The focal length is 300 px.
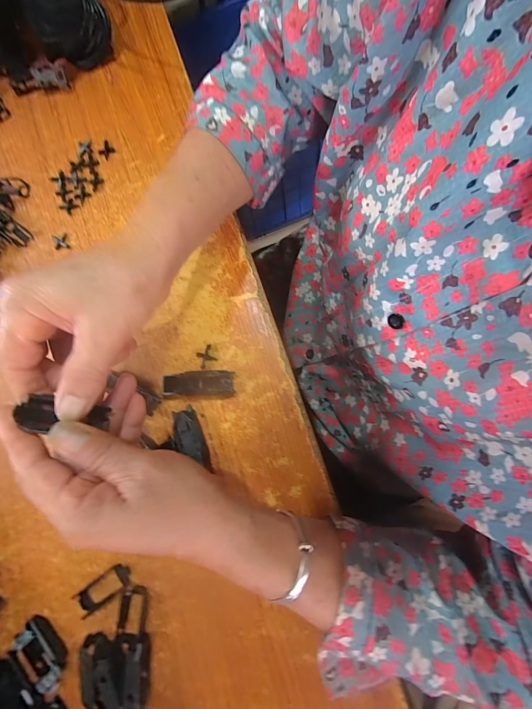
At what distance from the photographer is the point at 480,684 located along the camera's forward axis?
0.589 ft

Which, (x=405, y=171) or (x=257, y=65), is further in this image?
(x=257, y=65)

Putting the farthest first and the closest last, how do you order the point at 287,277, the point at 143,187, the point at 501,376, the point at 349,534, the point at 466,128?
the point at 287,277
the point at 143,187
the point at 349,534
the point at 501,376
the point at 466,128

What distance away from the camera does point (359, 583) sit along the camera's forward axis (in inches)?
7.49

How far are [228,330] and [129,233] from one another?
0.128m

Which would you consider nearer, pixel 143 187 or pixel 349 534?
pixel 349 534

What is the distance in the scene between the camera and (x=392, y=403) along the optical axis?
10.71 inches

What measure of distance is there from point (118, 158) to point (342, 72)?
0.251m

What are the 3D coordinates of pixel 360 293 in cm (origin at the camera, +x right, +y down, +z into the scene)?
(7.8, -5.0, 25.1)

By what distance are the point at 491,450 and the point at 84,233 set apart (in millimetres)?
418

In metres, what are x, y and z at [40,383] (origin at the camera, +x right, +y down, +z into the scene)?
(-0.143, 0.018, 0.192)

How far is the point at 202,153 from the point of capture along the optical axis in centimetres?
21.3

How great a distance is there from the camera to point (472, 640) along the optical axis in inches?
7.32

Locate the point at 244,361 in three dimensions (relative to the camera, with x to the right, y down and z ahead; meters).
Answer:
(-0.021, 0.006, 0.287)

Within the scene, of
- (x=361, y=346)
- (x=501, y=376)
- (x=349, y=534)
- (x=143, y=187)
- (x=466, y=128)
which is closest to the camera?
(x=466, y=128)

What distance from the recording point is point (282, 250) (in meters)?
0.486

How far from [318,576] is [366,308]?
185 mm

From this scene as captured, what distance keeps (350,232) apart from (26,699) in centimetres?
48.3

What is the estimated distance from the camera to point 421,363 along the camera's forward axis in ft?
0.718

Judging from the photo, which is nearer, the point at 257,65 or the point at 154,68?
the point at 257,65

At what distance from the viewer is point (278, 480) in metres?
0.269

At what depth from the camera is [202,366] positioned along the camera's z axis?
29.0cm

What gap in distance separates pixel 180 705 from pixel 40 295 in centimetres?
34.3
